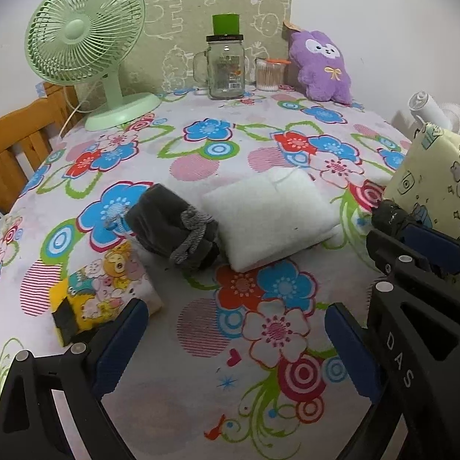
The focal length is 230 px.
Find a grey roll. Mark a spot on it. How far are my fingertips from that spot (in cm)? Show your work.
Where the fingertips would meet: at (234, 297), depth ≈ 13.1 cm
Grey roll: at (178, 231), depth ≈ 12.6 cm
Forward = object depth − fingertip depth = 12.6 − 13.1 = -0.5 cm
Right of the fingertips ≈ -3.2 cm
Down from the fingertips ≈ -3.8 cm
Total distance = √(forward² + right² + down²) = √((-0.5)² + (-3.2)² + (-3.8)²) = 5.0 cm
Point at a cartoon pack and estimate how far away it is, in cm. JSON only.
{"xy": [104, 294], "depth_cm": 11.7}
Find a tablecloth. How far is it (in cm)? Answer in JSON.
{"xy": [196, 405], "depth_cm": 10.0}
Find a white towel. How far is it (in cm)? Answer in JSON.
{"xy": [270, 216], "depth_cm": 15.6}
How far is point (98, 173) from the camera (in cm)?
24.5
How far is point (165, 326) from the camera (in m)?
0.130
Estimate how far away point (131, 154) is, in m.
0.266
